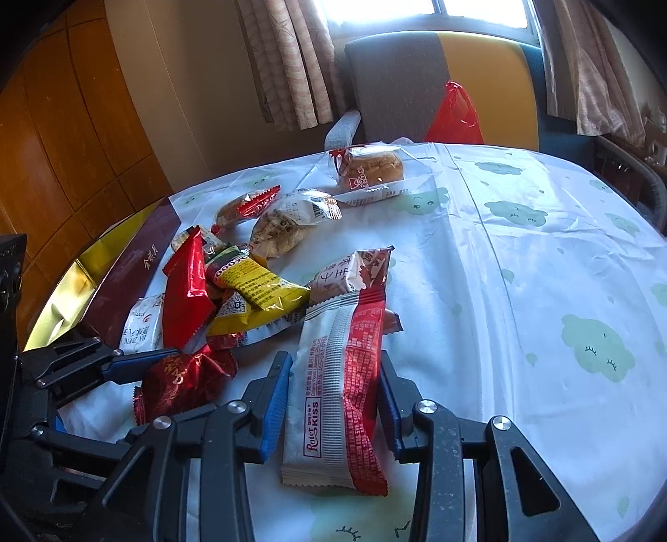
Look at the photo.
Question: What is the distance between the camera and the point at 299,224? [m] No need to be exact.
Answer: 0.19 metres

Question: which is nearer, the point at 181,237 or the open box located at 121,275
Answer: the open box located at 121,275

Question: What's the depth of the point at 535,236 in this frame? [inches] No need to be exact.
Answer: 6 inches

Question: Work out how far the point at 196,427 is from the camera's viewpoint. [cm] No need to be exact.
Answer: 7 centimetres

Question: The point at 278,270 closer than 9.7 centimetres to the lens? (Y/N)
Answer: N

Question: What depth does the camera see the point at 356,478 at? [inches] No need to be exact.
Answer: 3 inches

